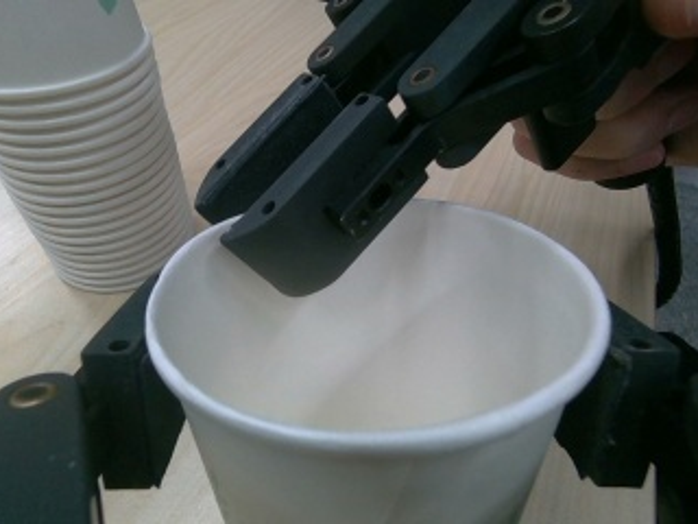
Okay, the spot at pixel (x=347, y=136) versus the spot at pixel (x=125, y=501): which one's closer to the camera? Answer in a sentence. The spot at pixel (x=347, y=136) is nearer.
